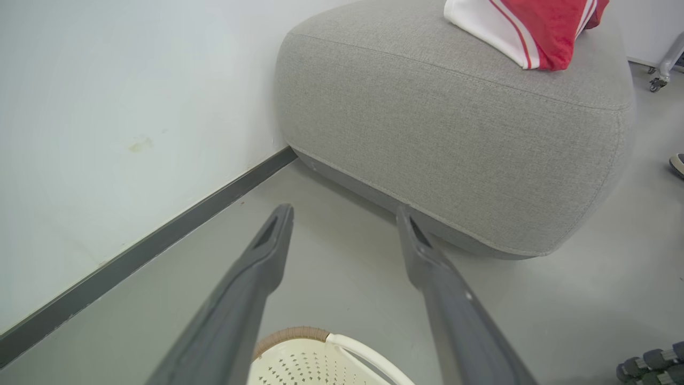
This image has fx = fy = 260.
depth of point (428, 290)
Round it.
4 inches

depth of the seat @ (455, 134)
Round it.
13 inches

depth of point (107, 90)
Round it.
13 inches

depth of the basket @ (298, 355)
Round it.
12 inches

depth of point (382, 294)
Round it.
18 inches

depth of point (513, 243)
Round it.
14 inches

